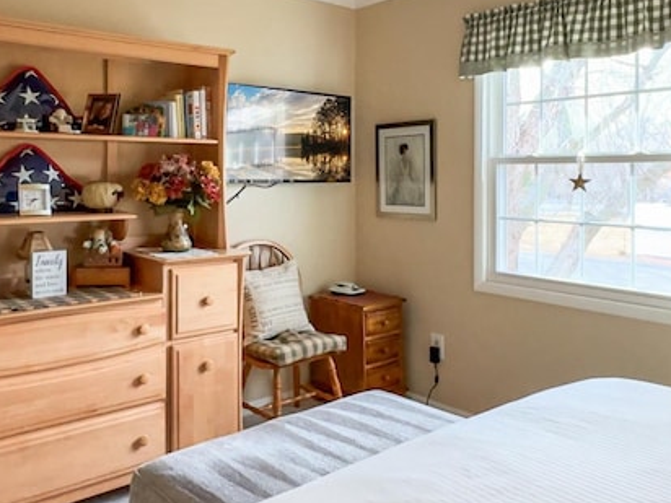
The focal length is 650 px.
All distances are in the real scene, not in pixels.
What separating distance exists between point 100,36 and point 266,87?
1149mm

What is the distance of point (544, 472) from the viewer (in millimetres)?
1463

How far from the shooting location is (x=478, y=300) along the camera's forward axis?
139 inches

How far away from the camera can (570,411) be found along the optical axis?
1857mm

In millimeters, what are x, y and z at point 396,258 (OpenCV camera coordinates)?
(366, 37, 3966)

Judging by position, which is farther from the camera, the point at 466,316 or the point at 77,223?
the point at 466,316

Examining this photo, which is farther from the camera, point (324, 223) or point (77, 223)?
point (324, 223)

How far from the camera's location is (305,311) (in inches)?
150

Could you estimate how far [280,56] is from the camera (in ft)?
12.2

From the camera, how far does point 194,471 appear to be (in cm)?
174

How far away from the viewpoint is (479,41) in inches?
133

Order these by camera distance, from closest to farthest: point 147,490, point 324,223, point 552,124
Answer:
point 147,490 → point 552,124 → point 324,223

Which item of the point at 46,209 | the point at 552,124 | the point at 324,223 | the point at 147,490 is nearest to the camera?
the point at 147,490

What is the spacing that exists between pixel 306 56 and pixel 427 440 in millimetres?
2781

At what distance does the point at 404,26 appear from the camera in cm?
379

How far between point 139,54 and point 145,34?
1.37 feet

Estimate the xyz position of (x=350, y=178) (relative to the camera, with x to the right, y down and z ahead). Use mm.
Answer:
(94, -468, 4127)

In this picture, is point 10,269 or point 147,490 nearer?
point 147,490

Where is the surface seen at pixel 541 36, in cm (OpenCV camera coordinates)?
(98, -103, 312)

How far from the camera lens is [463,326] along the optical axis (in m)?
3.62

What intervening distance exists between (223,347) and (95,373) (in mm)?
634

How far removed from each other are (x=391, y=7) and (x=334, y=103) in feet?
2.15

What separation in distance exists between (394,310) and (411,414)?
5.55ft
